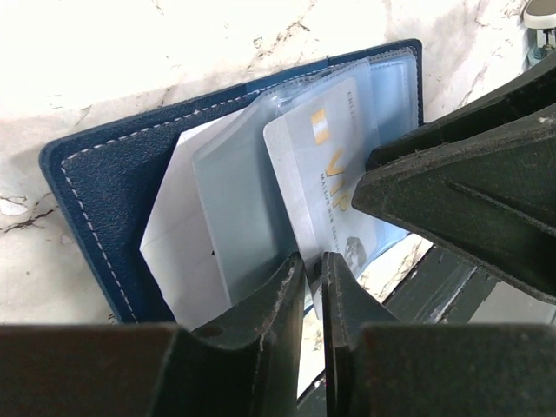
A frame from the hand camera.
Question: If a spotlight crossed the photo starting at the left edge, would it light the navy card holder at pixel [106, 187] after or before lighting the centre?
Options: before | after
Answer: before

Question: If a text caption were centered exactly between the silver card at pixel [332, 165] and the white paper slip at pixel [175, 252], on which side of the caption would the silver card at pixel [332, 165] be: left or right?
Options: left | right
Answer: right

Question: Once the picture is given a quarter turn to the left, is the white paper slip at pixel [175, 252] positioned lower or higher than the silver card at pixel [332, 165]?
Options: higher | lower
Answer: lower

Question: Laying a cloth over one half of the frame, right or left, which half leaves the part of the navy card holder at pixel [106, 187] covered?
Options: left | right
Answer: left

